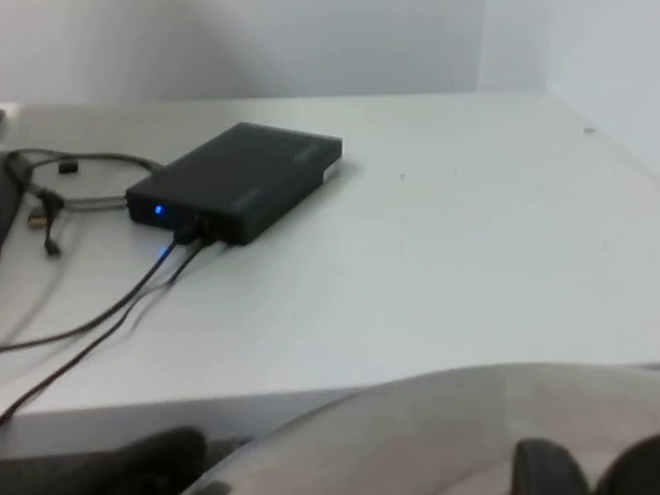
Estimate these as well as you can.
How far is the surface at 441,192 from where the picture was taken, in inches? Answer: Around 30.2 in.
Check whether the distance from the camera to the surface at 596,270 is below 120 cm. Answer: Yep.
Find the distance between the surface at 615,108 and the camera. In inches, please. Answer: Around 34.2 in.
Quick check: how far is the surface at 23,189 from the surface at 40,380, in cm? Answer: Around 29.1 cm.
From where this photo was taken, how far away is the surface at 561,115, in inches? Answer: Around 37.3 in.
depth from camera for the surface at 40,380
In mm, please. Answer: Around 519 mm.
